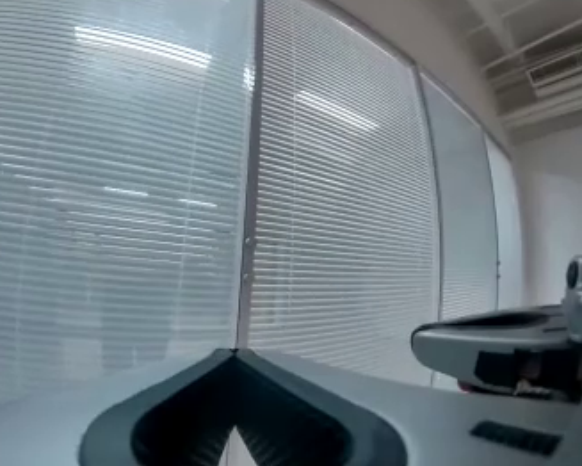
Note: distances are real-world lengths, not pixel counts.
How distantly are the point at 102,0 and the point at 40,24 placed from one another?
174 mm

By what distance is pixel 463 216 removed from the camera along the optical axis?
1.408m

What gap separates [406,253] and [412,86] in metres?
0.839

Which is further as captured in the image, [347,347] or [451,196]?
[451,196]

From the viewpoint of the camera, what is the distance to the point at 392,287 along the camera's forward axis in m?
1.020

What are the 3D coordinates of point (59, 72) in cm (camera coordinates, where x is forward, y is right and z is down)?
(39.5, -48.9, -36.3)

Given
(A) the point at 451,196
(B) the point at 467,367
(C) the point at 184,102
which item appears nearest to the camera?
(B) the point at 467,367

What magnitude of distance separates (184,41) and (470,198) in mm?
1635

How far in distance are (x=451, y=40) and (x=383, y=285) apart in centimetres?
191.3

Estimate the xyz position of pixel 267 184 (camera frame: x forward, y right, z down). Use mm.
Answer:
(713, -60, -132)

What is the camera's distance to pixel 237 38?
67.8 cm

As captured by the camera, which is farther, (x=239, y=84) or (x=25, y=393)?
(x=239, y=84)

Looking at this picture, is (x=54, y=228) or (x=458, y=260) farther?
(x=458, y=260)

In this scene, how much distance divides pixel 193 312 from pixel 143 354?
5.86 inches

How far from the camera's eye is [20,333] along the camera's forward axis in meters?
0.347

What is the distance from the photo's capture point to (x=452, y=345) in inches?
6.24

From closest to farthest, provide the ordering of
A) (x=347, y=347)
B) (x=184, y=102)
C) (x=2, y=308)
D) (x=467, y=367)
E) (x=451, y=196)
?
(x=467, y=367) < (x=2, y=308) < (x=184, y=102) < (x=347, y=347) < (x=451, y=196)

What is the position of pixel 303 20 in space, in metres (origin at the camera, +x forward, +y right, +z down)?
(0.848, 0.079, -0.780)

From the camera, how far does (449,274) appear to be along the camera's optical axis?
4.193 feet

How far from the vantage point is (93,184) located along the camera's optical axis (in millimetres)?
456

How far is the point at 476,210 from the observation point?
5.005 feet

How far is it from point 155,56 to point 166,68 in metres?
0.044

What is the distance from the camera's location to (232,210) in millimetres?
650
